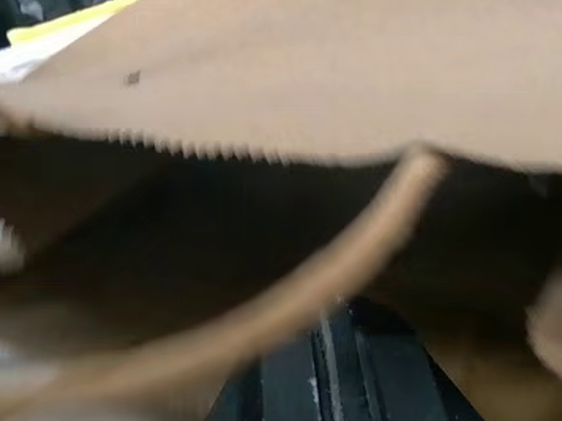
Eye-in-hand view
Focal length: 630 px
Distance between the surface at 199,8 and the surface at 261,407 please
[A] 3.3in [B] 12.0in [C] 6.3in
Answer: [C] 6.3in
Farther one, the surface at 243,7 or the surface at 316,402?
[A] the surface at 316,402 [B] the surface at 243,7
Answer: [B] the surface at 243,7
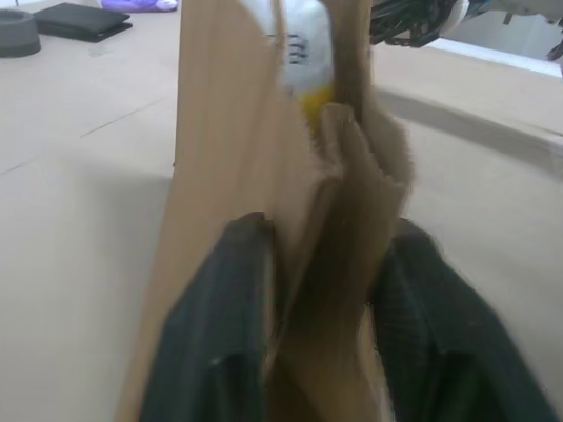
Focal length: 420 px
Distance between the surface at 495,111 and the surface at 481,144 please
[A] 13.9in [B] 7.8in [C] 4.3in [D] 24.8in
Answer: [C] 4.3in
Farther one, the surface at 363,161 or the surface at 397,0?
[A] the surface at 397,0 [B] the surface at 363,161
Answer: [A] the surface at 397,0
